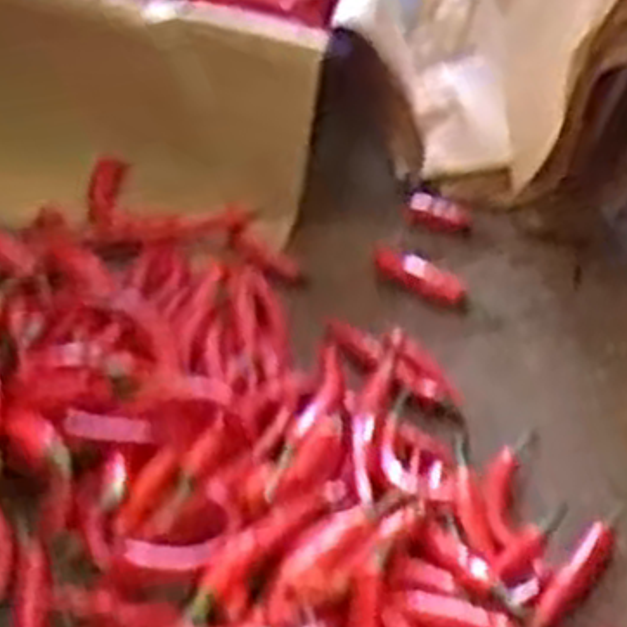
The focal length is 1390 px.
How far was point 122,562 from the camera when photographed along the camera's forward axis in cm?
83.0

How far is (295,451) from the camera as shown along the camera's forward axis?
90.9 centimetres

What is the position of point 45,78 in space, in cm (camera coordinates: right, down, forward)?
(-22.4, -19.8, 119.4)

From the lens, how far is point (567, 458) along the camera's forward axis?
0.99 meters

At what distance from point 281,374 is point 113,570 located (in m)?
0.21

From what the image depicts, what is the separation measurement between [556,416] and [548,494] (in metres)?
0.08

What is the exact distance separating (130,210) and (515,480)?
45.6cm

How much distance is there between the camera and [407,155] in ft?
4.09

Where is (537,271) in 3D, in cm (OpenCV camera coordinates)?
(19.4, -3.7, 118.9)

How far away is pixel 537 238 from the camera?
4.043 feet

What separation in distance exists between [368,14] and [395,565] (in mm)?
541

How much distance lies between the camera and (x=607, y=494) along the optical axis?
3.196 ft

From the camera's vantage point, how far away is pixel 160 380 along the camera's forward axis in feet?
3.01

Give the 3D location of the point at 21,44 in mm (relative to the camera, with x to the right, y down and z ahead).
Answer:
(-243, -225, 1186)

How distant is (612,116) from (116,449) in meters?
0.52

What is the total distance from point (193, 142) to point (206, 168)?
0.03 m

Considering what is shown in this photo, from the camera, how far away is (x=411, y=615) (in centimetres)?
82.4

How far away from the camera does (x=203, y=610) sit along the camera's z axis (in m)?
0.81
